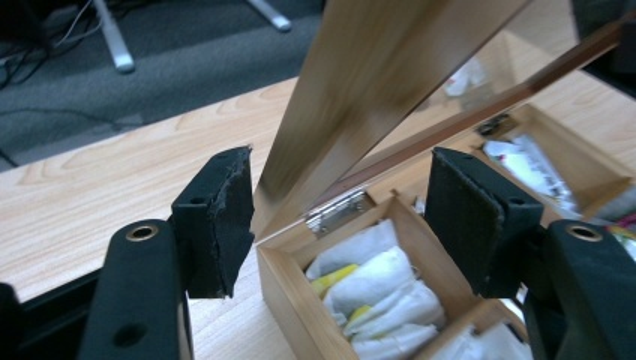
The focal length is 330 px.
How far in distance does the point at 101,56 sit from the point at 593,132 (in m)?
1.717

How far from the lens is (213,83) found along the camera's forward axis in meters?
1.382

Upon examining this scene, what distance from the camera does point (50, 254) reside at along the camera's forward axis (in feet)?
0.710

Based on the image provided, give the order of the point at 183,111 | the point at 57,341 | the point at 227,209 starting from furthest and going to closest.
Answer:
1. the point at 183,111
2. the point at 227,209
3. the point at 57,341

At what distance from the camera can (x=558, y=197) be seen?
21.9 centimetres

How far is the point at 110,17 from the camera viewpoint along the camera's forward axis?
4.944ft

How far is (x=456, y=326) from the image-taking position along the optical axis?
0.487 ft

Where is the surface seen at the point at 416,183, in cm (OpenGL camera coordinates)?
(5.7, -0.2, -19.0)

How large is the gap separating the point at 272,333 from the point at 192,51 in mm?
1584

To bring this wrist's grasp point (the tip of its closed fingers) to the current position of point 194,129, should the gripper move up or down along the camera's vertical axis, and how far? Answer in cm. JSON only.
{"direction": "up", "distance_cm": 4.9}

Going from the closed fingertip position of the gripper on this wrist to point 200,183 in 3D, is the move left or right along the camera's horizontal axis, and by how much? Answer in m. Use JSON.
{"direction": "left", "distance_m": 0.042}

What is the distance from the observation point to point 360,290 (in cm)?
17.7

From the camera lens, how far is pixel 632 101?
15.50 inches

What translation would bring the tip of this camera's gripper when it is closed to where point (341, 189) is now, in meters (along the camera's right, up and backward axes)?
(0.003, -0.003, -0.063)

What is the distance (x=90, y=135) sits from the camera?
3.743 ft

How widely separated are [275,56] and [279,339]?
4.992 feet

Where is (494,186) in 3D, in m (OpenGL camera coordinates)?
(0.039, -0.001, -0.071)

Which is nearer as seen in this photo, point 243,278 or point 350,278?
point 350,278

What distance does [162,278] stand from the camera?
0.200 ft

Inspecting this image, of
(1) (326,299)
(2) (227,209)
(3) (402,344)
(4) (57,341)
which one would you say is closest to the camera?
(4) (57,341)

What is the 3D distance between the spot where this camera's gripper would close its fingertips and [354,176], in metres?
0.068

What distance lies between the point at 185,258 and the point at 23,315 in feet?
0.098

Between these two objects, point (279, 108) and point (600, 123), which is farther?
point (600, 123)

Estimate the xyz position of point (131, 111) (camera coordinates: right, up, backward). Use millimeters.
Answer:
(-710, 261, -1231)

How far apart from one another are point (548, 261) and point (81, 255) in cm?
25.9

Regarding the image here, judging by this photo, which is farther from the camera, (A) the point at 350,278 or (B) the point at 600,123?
(B) the point at 600,123

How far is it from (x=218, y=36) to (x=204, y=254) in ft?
5.761
